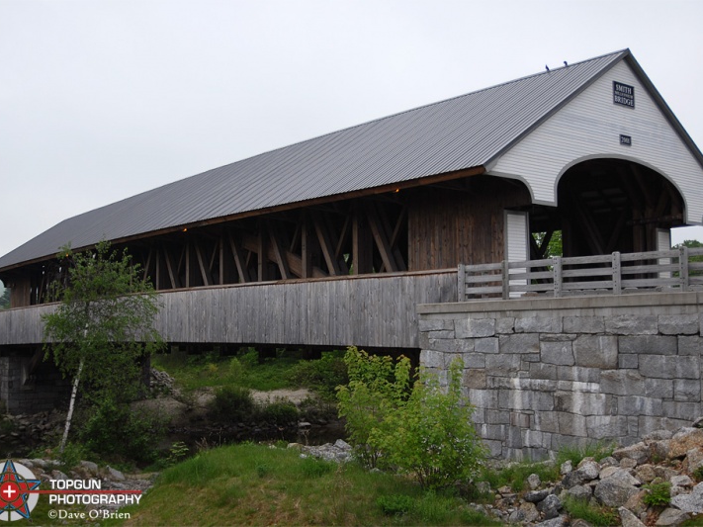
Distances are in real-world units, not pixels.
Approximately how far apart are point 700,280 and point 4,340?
28.3 metres

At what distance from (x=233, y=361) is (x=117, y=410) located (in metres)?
19.0

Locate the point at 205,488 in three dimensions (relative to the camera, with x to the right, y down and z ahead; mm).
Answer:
(-2291, 3530, 12906)

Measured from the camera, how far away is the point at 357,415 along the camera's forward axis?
1234 centimetres

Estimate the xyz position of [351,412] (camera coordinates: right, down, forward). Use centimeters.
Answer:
(0, 224, 1235)

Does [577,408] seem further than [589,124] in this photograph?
No

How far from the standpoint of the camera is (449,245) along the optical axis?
16330 millimetres

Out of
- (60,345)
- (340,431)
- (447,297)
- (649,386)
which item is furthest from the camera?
(340,431)

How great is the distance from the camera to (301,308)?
59.8 ft

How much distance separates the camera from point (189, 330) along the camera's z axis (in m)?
22.2

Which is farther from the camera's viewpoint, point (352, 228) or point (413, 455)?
point (352, 228)

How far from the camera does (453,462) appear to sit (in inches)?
417

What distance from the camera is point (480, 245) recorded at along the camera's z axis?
1571 centimetres

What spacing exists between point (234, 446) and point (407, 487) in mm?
5244

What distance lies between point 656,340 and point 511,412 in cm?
276

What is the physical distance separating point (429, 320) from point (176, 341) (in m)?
10.3

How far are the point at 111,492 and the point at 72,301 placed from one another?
5.19 metres

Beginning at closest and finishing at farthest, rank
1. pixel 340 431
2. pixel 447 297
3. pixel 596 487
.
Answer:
pixel 596 487 < pixel 447 297 < pixel 340 431

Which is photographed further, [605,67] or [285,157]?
[285,157]

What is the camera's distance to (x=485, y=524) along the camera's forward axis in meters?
9.77

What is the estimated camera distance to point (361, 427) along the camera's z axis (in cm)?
1238

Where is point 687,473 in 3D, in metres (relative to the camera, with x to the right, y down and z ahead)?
(3.79, 2.36, 9.20)

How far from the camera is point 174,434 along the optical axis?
27490mm
